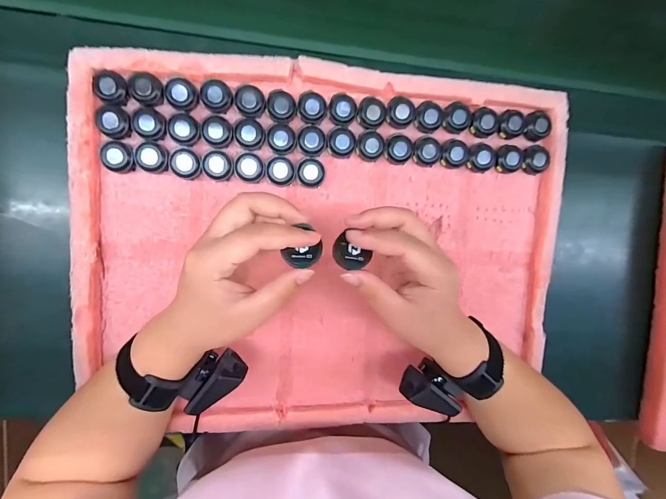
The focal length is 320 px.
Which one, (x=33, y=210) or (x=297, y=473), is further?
(x=33, y=210)

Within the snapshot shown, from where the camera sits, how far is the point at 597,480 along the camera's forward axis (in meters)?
0.278

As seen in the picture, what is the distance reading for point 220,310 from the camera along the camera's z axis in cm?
21.2

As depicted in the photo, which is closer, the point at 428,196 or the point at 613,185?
the point at 428,196

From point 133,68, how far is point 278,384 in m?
0.345

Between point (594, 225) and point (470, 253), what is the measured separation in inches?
7.06

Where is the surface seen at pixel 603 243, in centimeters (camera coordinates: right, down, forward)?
(34.0, -0.8, 40.1)

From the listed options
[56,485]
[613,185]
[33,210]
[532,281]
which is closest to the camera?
[56,485]

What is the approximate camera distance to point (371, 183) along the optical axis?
1.123 feet

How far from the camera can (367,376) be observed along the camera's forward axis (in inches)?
14.27

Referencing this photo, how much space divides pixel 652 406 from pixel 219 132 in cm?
61.3

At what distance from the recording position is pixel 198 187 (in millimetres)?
321

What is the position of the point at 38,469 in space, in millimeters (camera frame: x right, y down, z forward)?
(-243, 182, 264)

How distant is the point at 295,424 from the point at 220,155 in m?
0.288

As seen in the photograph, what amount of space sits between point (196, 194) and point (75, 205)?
10.5cm

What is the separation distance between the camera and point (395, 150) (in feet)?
1.083

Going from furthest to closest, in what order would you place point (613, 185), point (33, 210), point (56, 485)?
point (613, 185) → point (33, 210) → point (56, 485)

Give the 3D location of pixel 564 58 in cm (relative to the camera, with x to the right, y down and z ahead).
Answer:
(33.8, -27.8, 46.5)

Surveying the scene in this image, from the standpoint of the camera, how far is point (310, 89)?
0.320 meters

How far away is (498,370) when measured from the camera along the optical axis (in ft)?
0.947

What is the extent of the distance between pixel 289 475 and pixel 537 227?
1.184 feet

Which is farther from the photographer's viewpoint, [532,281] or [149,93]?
[532,281]

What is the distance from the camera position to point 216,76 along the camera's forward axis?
307 mm
